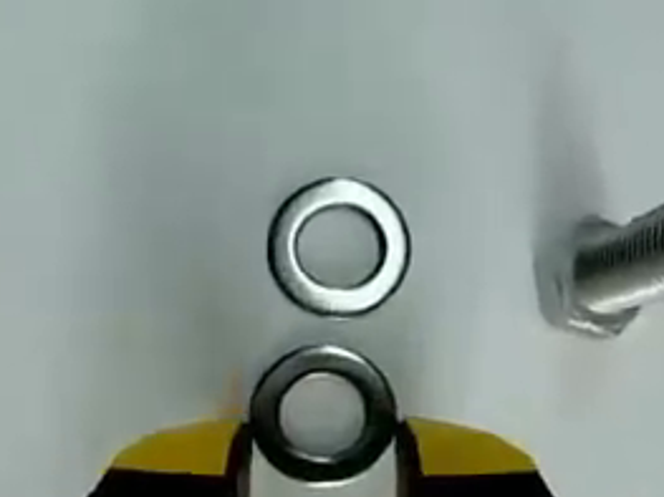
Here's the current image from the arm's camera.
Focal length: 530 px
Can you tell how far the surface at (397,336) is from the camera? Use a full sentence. The camera sees the surface at (397,336) at a depth of 14 cm.
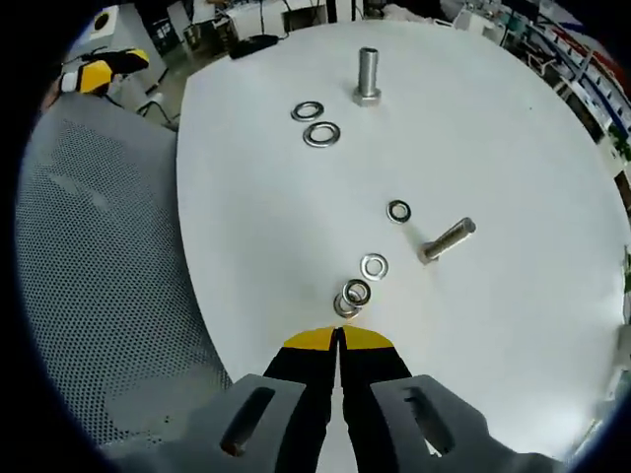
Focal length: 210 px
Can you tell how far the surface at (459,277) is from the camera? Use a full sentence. The camera sees the surface at (459,277) at a depth of 14 cm.
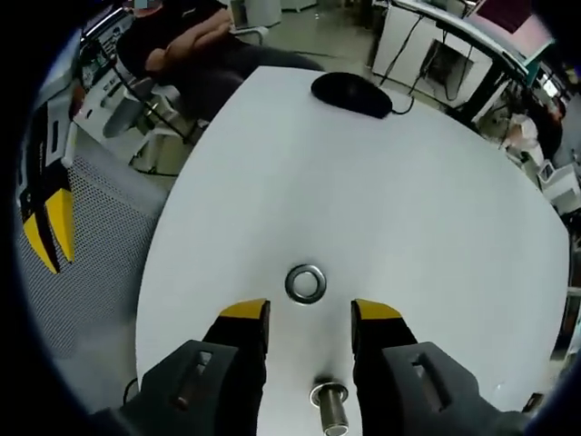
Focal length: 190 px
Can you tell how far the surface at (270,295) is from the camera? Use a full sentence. The camera sees the surface at (270,295) at a depth of 17 cm.
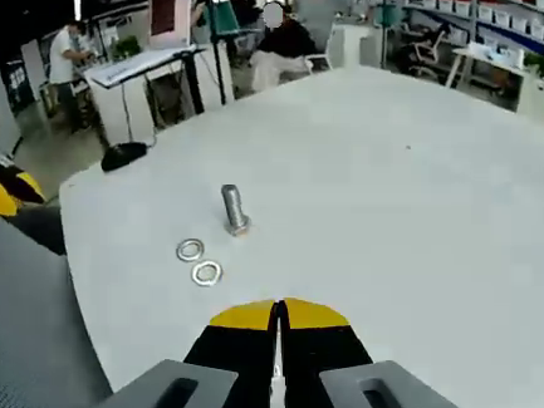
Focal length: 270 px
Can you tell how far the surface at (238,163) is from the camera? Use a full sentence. The camera sees the surface at (238,163) at a depth of 47 cm.
